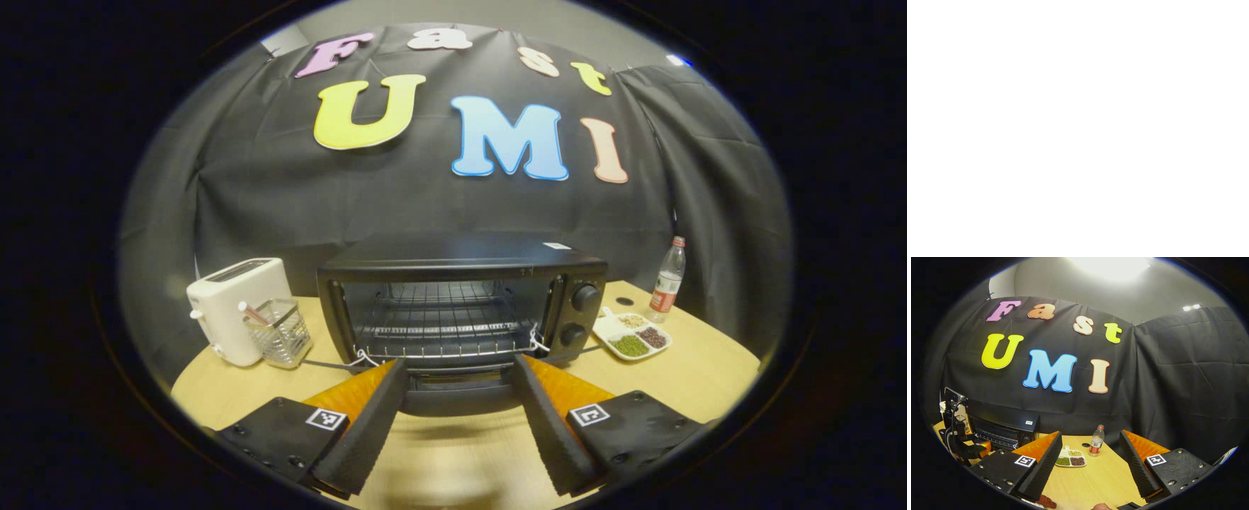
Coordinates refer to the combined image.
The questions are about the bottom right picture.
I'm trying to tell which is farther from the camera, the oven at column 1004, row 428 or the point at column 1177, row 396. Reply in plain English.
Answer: When the oven at column 1004, row 428 and the point at column 1177, row 396 are compared by camera distance, the farther is the point at column 1177, row 396.
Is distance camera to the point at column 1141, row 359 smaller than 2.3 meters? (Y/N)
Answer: Y.
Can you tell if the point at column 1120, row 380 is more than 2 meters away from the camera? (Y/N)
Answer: N.
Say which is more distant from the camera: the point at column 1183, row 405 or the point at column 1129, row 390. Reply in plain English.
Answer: Between the point at column 1183, row 405 and the point at column 1129, row 390, the object deeper in the scene is the point at column 1129, row 390.
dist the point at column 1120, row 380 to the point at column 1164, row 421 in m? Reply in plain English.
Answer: The segment joining the point at column 1120, row 380 and the point at column 1164, row 421 has a length of 0.615 meters.
